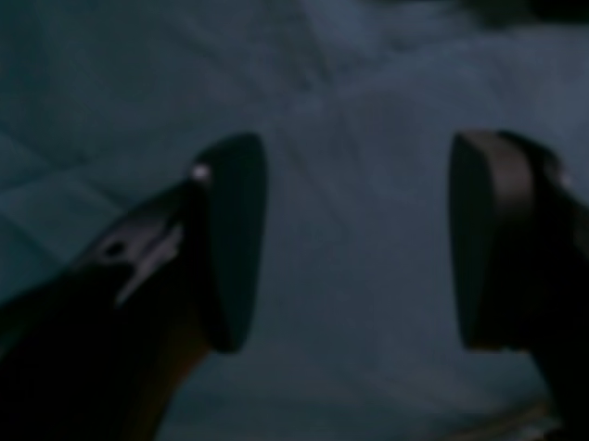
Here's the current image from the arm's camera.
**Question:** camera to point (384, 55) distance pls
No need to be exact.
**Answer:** 25 centimetres

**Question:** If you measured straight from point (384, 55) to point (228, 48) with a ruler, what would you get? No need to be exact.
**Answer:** 8 centimetres

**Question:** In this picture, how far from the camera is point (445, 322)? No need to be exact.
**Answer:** 21 centimetres

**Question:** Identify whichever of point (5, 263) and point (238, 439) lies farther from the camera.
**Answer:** point (5, 263)

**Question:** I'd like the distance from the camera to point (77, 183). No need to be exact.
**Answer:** 26 centimetres

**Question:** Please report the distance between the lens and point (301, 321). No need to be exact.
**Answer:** 22 centimetres

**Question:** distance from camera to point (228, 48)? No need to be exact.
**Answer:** 27 centimetres

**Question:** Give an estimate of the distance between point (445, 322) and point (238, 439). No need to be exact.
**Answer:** 10 centimetres

